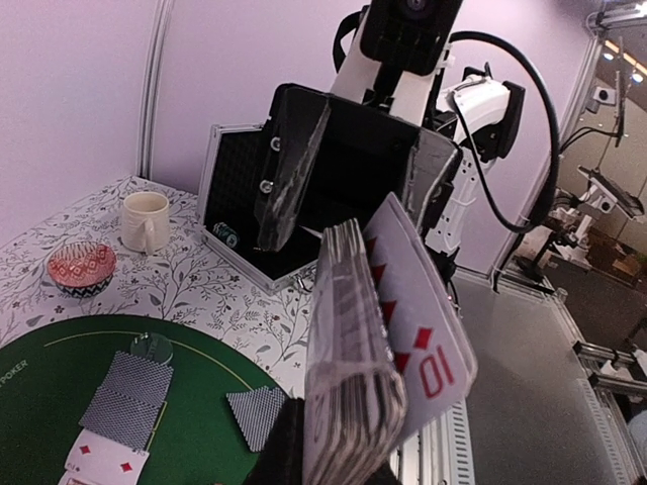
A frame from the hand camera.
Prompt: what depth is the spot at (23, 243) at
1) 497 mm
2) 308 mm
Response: 1) 497 mm

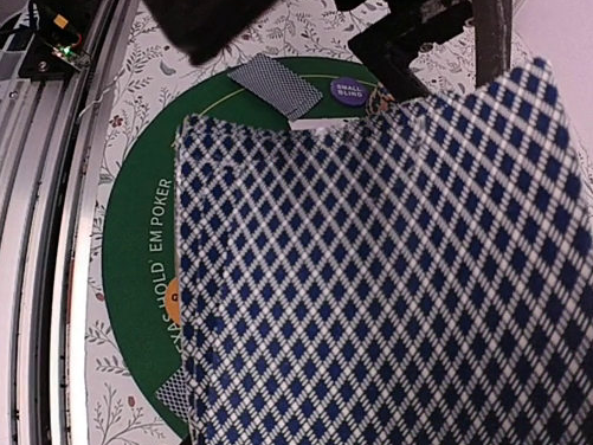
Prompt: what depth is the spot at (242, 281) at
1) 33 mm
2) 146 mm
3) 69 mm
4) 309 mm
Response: 3) 69 mm

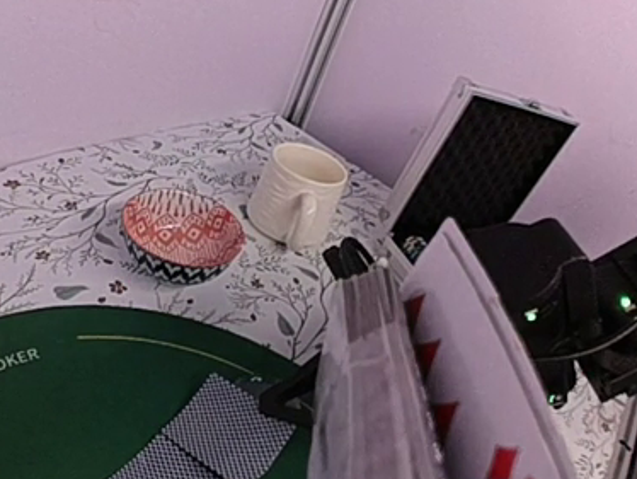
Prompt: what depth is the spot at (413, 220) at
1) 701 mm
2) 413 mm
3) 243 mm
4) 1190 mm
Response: 1) 701 mm

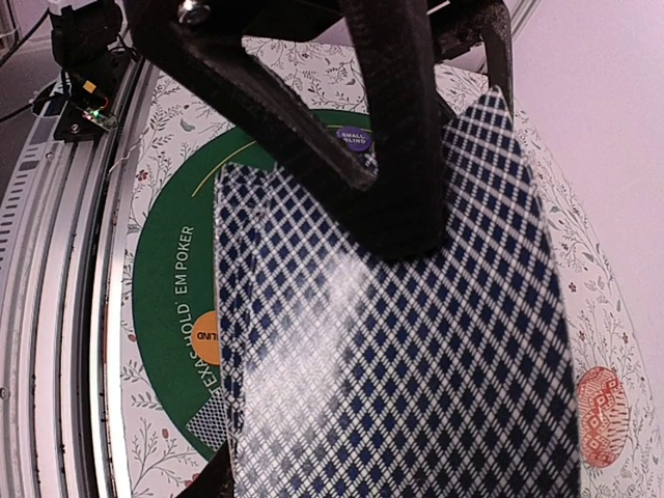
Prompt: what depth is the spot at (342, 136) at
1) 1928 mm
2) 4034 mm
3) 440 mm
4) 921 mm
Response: 3) 440 mm

